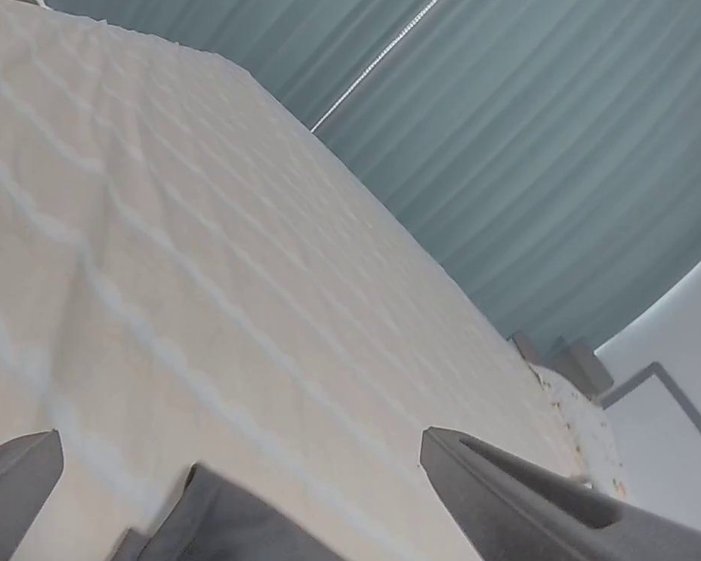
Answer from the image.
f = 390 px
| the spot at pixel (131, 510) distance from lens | 5.5 inches |
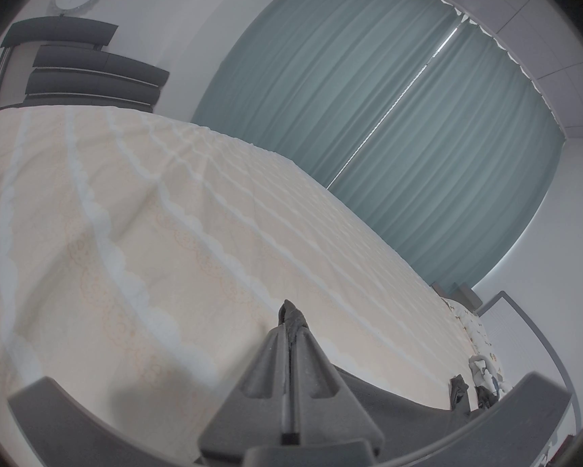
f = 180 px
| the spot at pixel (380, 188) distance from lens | 50.1 inches |
